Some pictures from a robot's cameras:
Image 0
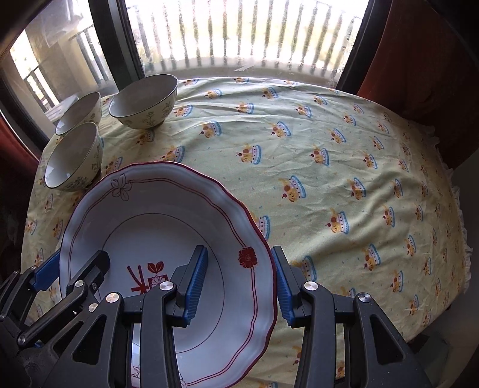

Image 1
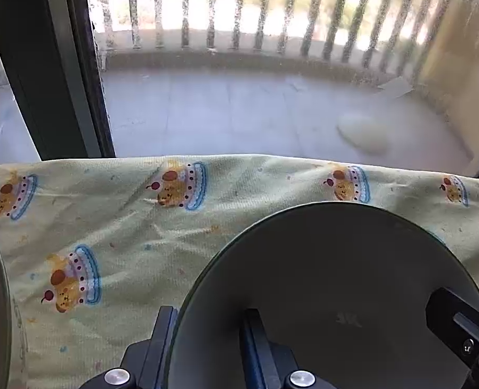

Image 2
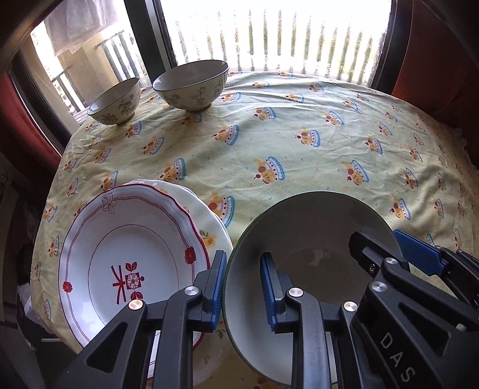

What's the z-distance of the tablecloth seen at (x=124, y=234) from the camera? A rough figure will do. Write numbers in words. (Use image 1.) seventeen centimetres
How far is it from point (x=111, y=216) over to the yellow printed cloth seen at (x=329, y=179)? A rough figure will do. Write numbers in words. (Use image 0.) twenty-eight centimetres
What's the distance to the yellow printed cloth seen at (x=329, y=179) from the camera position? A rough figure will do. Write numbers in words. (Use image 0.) twenty-six centimetres
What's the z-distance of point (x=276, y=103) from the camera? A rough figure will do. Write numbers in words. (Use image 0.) thirty-two centimetres
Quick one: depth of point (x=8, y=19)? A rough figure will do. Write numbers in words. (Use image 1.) twenty-one centimetres
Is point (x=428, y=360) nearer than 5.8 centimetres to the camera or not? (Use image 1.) no
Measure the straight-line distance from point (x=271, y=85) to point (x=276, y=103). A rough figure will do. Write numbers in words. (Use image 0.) seven centimetres
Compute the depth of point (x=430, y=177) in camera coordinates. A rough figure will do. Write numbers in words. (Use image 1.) twenty-four centimetres
